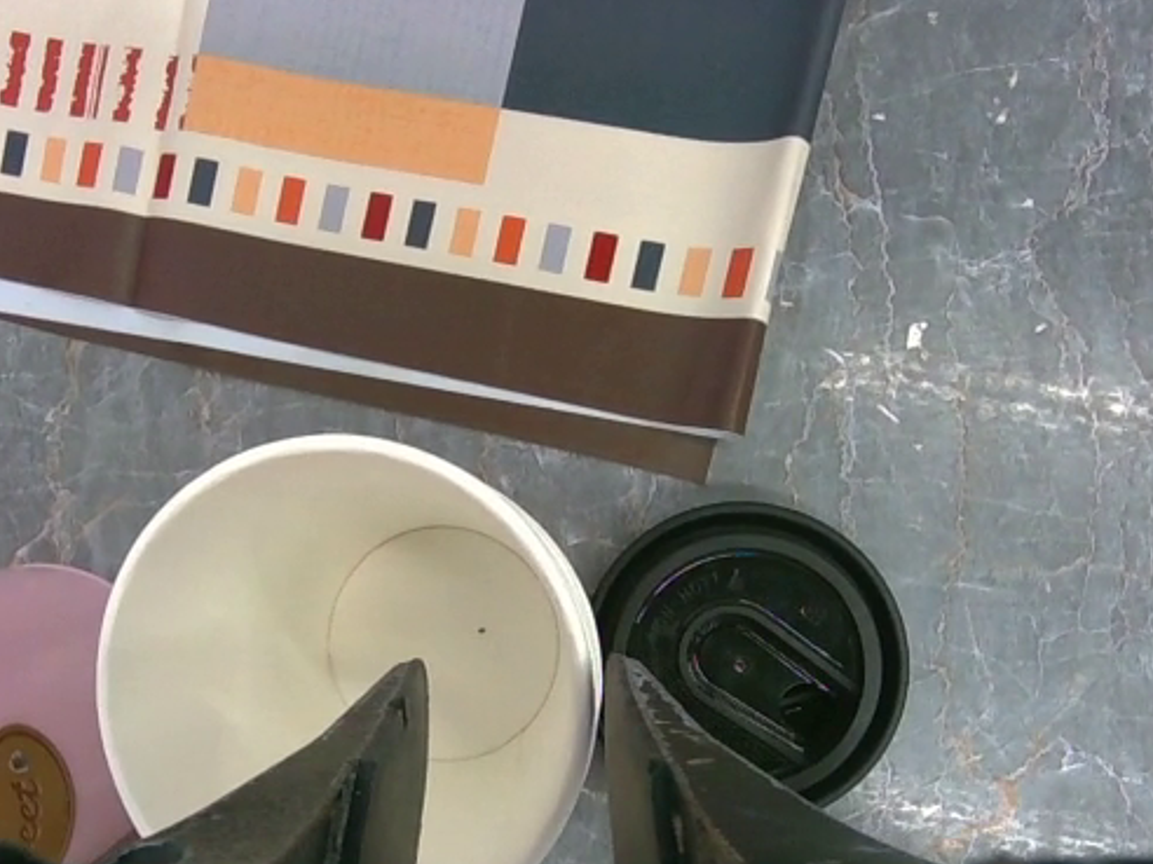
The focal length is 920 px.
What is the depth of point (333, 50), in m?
0.280
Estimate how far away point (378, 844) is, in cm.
9.5
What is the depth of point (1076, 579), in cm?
25.9
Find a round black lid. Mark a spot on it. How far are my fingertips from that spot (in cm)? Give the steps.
Where the fingertips would meet: at (514, 675), depth ≈ 14.9 cm
Round black lid: at (769, 626), depth ≈ 24.8 cm
Ahead = object depth - fingertip depth = 24.8 - 14.9 = 9.9 cm
Right of the fingertips ≈ 6.8 cm
Down from the fingertips ≈ -0.1 cm
Total distance = sqrt(ahead^2 + right^2 + down^2) = sqrt(9.9^2 + 6.8^2 + (-0.1)^2) = 12.0 cm
